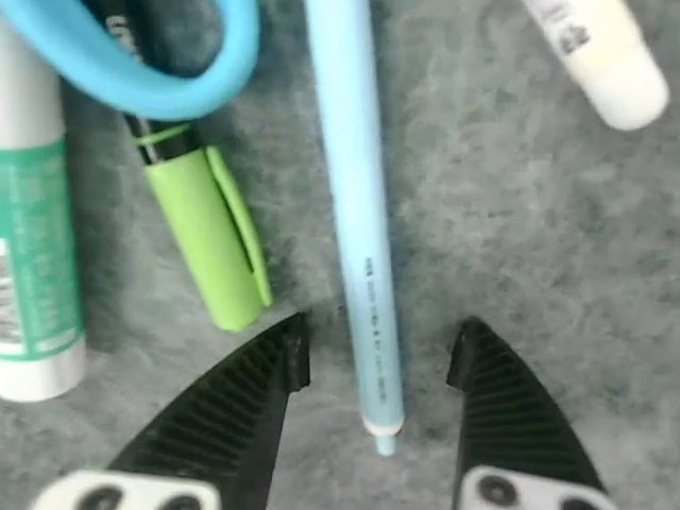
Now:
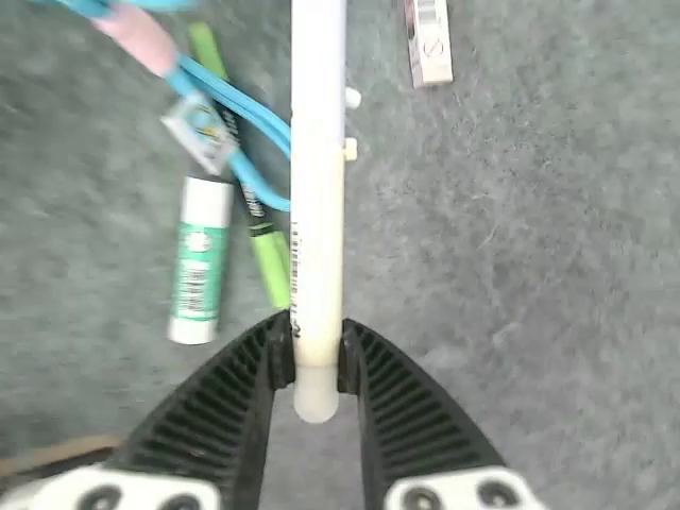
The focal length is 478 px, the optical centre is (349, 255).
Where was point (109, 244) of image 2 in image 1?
out of view
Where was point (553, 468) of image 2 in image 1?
out of view
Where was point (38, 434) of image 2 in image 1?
out of view
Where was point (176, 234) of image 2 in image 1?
out of view
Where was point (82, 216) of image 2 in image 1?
out of view
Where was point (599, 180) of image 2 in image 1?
out of view
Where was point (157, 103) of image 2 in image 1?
out of view
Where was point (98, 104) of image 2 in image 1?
out of view
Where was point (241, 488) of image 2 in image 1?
on the gripper
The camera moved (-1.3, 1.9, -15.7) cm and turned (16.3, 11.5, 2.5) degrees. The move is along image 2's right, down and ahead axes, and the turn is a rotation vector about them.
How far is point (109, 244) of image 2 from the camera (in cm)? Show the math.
Match in image 1: out of view, so can't triangulate
Depth ≈ 24.2 cm
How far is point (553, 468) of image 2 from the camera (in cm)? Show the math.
Match in image 1: out of view, so can't triangulate
Depth ≈ 31.0 cm
